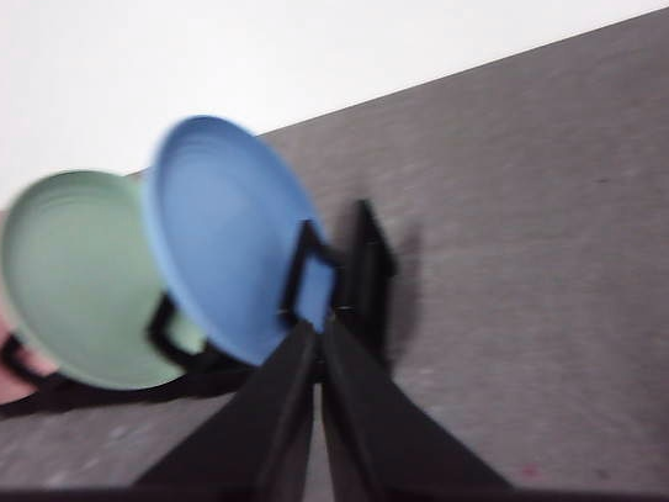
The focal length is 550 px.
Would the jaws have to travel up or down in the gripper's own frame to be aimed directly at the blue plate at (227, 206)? down
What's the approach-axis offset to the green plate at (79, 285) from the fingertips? approximately 295 millimetres
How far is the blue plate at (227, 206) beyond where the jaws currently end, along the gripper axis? approximately 305 millimetres
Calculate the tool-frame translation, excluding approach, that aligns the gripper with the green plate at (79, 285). left by 192 millimetres, down by 154 millimetres
